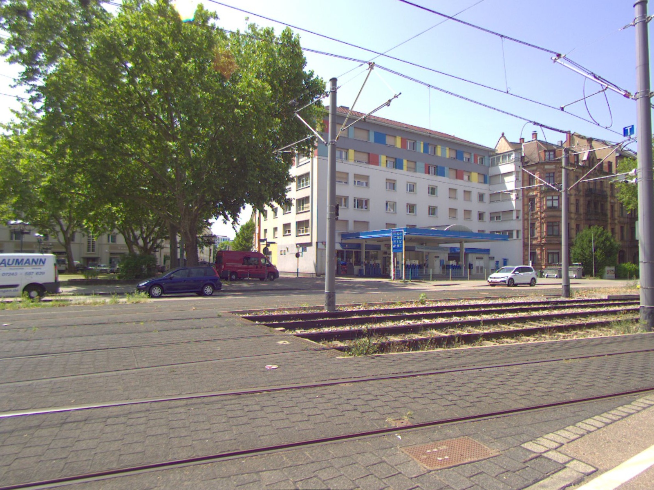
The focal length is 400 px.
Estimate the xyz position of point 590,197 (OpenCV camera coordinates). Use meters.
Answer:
(38.56, -6.67, 60.27)

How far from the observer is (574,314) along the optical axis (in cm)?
1303

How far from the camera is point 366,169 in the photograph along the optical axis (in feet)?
168

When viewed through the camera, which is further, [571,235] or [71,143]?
[571,235]

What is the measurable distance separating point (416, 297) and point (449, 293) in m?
2.86

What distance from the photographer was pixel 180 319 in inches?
362

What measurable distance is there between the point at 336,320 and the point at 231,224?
24.9 metres

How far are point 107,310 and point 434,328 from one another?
852 cm

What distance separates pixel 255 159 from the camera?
24.7 m

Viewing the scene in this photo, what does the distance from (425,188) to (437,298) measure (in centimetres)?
4163

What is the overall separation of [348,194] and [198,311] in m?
40.0

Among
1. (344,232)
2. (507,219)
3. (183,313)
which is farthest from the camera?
(507,219)

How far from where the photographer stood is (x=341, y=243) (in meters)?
48.8

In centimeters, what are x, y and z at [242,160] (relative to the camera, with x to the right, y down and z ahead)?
(-507, -487, 2393)

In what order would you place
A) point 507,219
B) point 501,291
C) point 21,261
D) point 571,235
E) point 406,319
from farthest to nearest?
point 507,219 > point 571,235 > point 501,291 > point 21,261 > point 406,319

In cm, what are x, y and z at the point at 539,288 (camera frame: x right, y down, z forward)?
(1232, 245, 2370)

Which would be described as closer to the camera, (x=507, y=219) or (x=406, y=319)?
(x=406, y=319)

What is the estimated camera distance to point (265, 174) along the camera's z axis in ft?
80.6

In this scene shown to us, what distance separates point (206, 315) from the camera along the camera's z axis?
10147 millimetres

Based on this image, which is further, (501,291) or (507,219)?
(507,219)

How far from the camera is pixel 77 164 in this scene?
23767 millimetres

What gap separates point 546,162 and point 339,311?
57.2 m

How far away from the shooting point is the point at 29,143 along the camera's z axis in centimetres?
2575
